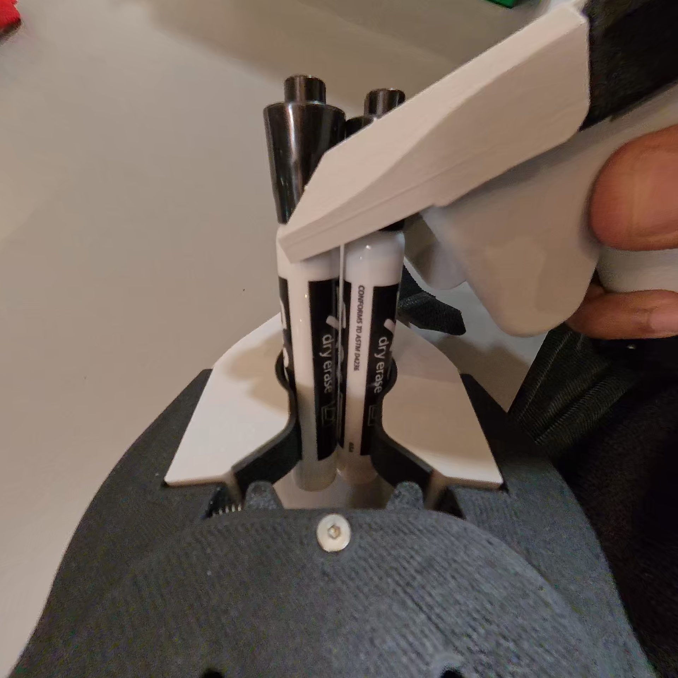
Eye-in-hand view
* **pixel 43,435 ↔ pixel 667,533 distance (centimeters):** 33.6
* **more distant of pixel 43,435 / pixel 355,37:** pixel 355,37
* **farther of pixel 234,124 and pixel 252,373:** pixel 234,124
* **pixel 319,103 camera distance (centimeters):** 6.1
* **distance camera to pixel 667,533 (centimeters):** 14.6
